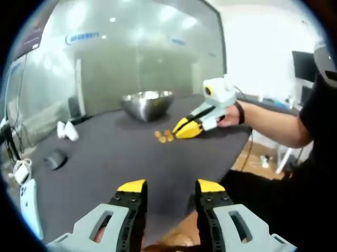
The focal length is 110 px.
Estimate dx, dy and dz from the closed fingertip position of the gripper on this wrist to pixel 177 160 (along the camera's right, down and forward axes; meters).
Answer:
(0.014, 0.010, 0.073)

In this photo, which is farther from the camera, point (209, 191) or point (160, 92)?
point (160, 92)

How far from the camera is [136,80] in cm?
72.4

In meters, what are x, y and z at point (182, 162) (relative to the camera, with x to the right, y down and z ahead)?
(0.019, 0.061, 0.195)

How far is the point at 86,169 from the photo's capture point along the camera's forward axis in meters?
0.162

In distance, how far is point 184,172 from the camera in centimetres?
17.0

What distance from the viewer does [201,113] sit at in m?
0.285

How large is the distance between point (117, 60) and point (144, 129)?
0.592 m

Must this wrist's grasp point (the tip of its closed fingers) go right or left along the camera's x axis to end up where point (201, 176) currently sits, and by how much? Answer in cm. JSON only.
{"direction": "right", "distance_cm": 5.0}

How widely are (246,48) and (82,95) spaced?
1.914 metres

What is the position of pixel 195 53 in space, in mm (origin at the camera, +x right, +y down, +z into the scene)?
(253, -781, 961)

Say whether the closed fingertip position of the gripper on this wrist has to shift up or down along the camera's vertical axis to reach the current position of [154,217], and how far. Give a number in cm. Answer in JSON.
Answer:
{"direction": "down", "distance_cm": 5.5}

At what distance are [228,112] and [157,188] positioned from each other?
0.764ft

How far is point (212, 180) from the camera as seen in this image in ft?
0.487

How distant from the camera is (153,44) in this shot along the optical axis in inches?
26.98

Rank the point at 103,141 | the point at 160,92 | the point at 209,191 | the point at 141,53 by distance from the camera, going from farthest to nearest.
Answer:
the point at 141,53 > the point at 160,92 > the point at 103,141 > the point at 209,191

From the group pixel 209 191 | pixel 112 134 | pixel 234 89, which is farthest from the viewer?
pixel 112 134

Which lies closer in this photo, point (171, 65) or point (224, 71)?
point (171, 65)

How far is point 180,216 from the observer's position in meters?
0.100

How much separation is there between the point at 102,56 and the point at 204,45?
109.2 centimetres

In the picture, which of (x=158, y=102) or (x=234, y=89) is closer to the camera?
(x=234, y=89)

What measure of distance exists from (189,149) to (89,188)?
0.208 meters

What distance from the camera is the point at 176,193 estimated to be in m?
0.133

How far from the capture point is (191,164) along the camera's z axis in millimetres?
185

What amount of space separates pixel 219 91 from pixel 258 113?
0.472 ft

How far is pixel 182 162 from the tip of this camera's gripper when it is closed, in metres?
0.075

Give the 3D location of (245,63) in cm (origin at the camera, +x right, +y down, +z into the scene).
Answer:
(102.5, -90.5, 110.1)
